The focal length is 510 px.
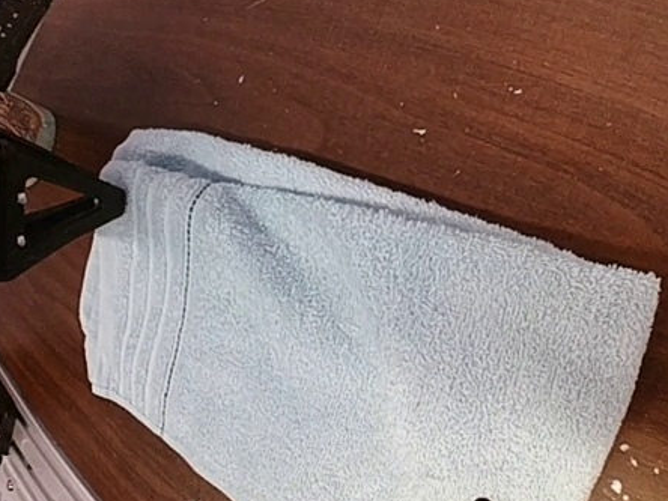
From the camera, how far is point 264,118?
0.273 metres

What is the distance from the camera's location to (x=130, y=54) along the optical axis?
0.356 metres

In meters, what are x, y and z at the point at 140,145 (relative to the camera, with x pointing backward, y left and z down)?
(-0.293, 0.118, -0.065)

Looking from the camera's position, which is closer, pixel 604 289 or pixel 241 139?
pixel 604 289

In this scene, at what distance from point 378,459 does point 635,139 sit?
0.168 m

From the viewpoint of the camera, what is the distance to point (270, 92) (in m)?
0.274

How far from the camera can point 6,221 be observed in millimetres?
203

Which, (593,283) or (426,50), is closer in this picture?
(593,283)

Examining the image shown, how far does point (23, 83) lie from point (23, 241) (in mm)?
355

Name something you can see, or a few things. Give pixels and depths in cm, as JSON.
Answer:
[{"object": "towel", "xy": [351, 363], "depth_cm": 21.0}]

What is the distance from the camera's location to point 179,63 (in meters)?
0.320

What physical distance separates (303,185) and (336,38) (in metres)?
0.086

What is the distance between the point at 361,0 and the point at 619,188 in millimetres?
166

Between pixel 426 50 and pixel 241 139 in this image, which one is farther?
pixel 241 139

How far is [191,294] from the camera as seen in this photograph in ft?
0.829

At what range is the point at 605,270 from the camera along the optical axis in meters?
0.164

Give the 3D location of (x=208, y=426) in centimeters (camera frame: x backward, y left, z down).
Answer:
(-24.4, 6.4, 8.9)

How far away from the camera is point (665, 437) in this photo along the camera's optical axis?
0.153 m
